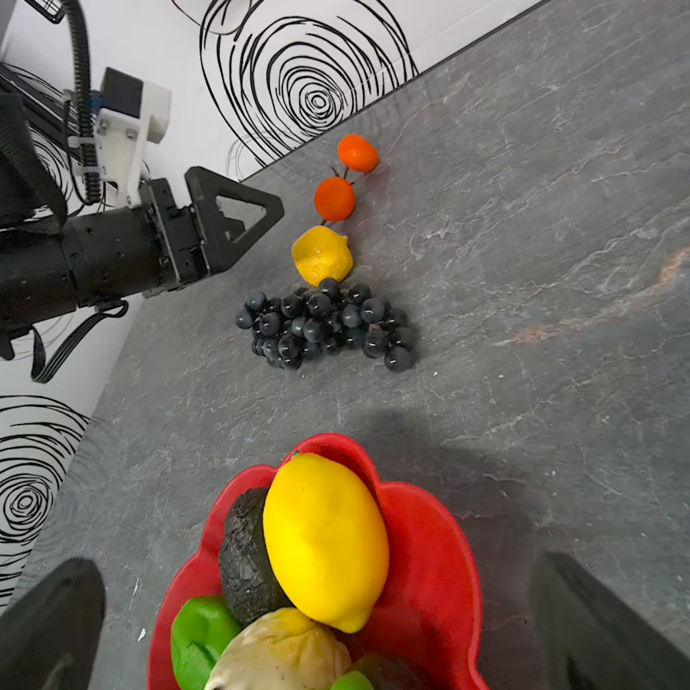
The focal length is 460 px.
**Question:** Planning a pinch grasp on the yellow lemon @ <326, 538>: how wide is it in inches? Tell me briefly.
**Answer:** 2.9 in, roughly.

**Question:** What distance is the yellow lemon @ <326, 538> from the camera at in inches? Answer in a sentence.
**Answer:** That's 9.4 in.

**Question:** Taking depth into account, what's the distance between the yellow lemon @ <326, 538> and the dark avocado @ <254, 593> in inches? Tell me briefly.
**Answer:** Roughly 2.8 in in a straight line.

**Question:** Looking at this photo, what's the depth of the dark avocado @ <254, 593> in inches? Answer in a sentence.
**Answer:** I'd say 10.8 in.

